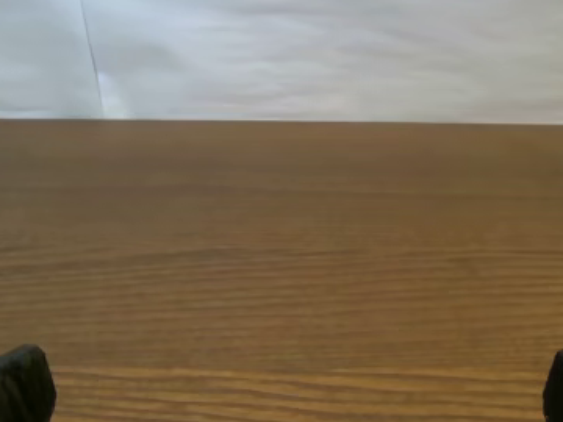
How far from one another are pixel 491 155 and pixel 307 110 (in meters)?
0.222

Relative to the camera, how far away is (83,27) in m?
0.585

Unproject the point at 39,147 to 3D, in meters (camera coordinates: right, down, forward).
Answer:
(-0.269, -0.071, 0.580)

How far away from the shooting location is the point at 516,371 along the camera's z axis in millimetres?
309

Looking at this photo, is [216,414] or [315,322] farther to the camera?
[315,322]

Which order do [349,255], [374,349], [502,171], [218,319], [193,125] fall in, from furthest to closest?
[193,125] → [502,171] → [349,255] → [218,319] → [374,349]

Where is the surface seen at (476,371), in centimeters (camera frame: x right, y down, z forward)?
(12.0, 9.9, 31.0)

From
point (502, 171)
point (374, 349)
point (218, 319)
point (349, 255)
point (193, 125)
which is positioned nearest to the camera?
point (374, 349)

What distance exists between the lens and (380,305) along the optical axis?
361 mm

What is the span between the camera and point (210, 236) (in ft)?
1.423

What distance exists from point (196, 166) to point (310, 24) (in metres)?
0.206

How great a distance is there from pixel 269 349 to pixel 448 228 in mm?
203

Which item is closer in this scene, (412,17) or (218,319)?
(218,319)

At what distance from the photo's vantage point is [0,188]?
50.3 cm

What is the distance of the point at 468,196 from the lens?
1.605ft

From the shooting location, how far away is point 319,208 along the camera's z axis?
47.1 centimetres

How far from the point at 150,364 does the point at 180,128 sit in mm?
362

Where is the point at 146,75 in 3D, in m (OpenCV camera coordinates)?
(-0.160, -0.160, 0.614)

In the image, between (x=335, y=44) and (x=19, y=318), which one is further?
(x=335, y=44)

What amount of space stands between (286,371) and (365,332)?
2.41 inches

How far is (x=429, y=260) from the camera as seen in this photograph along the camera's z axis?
0.405m

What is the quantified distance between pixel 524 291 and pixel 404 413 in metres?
0.151

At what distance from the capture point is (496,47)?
1.909 feet
